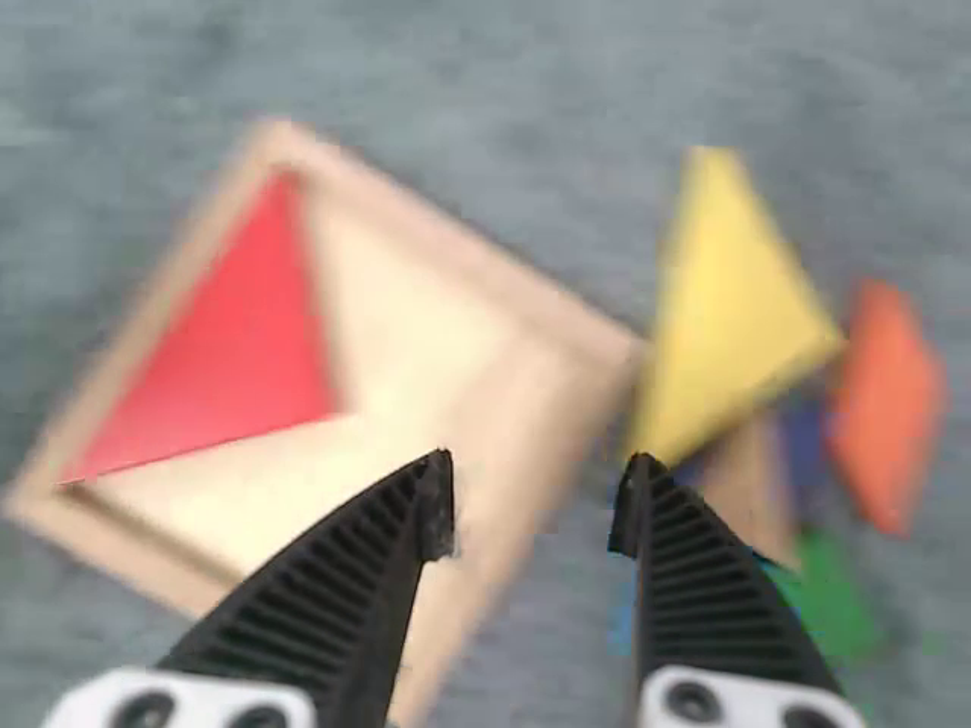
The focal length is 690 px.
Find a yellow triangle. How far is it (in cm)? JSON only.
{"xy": [744, 326], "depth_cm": 19.1}
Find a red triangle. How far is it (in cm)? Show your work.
Pixel: (237, 370)
Edge pixels: (172, 324), (309, 419)
Apparent size = sqrt((309 - 172)^2 + (419 - 324)^2) = 167 px
Actual size ≈ 4.3 cm
Distance from the camera = focal length * actual size / apparent size = 690 * 4.3 / 167 = 17.8 cm
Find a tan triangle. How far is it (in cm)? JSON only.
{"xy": [744, 478], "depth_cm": 18.3}
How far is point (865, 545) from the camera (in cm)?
20.2
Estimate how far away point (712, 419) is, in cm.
19.0
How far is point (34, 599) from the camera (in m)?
0.184
